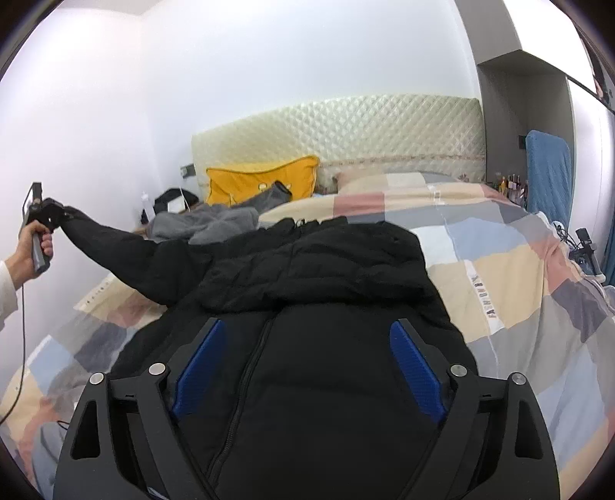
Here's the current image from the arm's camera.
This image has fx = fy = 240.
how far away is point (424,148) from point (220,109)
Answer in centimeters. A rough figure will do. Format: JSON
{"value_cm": 123}

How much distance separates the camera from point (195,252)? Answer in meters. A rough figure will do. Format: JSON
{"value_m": 0.58}

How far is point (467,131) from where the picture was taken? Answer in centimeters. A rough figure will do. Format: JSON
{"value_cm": 91}

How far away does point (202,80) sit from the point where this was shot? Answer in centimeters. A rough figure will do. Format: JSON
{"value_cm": 112}

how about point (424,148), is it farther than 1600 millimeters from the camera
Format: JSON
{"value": false}

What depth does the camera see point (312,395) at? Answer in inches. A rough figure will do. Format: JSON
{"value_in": 9}

